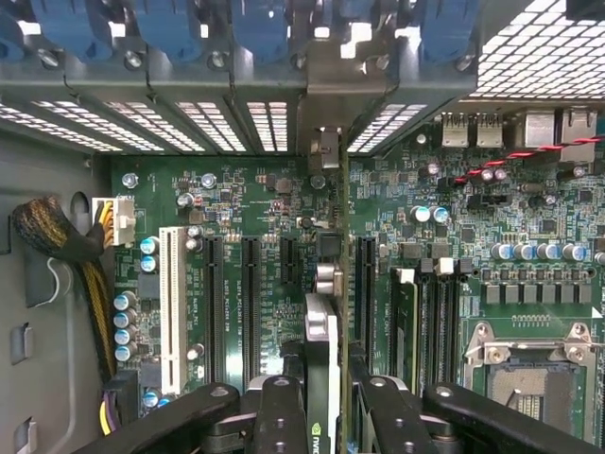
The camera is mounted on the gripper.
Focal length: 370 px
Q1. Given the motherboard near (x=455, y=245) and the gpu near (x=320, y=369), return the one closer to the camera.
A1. the gpu

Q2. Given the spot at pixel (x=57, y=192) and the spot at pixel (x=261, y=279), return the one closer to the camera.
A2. the spot at pixel (x=57, y=192)

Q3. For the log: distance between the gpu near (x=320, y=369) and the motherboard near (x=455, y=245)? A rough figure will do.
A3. about 117 millimetres

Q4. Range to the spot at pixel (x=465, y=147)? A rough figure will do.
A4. about 189 millimetres

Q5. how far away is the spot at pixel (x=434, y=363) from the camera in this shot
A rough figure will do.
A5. about 205 millimetres

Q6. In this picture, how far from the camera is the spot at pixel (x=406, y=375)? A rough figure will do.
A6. about 202 millimetres

